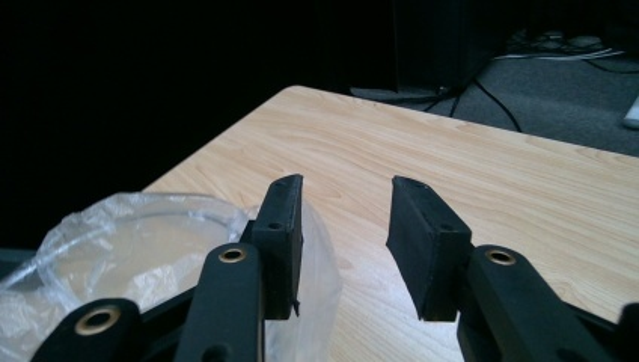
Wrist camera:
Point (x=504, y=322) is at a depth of 2.1 inches.
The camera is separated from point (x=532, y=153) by 13.2 inches.
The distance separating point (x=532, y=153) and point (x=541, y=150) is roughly 0.4 inches.
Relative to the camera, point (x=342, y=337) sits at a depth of 10.0 inches.
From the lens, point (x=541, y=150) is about 13.2 inches away.
